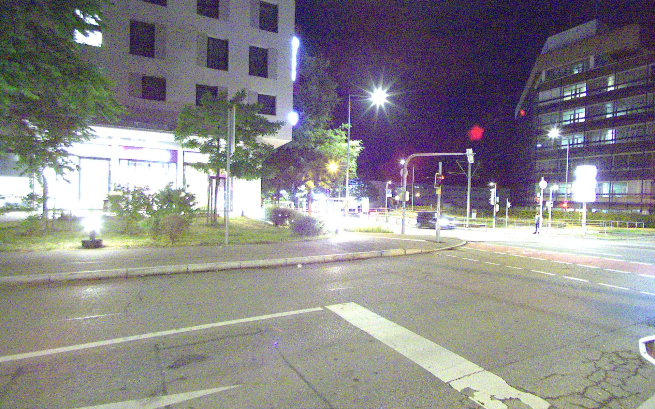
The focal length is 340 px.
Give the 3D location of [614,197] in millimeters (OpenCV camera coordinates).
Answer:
(41678, -1349, 49244)

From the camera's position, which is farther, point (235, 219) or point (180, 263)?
point (235, 219)

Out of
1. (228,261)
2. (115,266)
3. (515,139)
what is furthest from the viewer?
(515,139)

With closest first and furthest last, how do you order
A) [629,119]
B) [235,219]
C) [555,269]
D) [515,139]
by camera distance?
[555,269] → [235,219] → [629,119] → [515,139]

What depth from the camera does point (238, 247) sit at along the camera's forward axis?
28.8ft

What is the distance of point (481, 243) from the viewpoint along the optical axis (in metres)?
14.1

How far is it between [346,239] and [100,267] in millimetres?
7051

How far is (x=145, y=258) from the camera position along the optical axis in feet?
23.1

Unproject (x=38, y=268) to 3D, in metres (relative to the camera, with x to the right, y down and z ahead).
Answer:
(-5.09, 1.03, 5.86)

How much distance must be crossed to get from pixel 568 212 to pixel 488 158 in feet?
72.9

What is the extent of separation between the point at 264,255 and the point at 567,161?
204 ft

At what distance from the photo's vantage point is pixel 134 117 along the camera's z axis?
1848cm

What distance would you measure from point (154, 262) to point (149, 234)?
11.0 ft

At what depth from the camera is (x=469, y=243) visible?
543 inches

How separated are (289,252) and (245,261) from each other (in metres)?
1.38

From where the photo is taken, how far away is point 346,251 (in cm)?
925

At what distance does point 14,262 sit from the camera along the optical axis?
20.0 feet

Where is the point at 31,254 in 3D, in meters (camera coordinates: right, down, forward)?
(-6.08, 0.92, 6.83)

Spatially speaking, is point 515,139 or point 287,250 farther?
point 515,139

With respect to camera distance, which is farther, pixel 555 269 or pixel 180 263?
pixel 555 269

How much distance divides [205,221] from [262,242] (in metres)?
6.11

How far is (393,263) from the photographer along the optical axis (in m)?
8.27

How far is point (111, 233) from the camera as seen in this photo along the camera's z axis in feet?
33.0
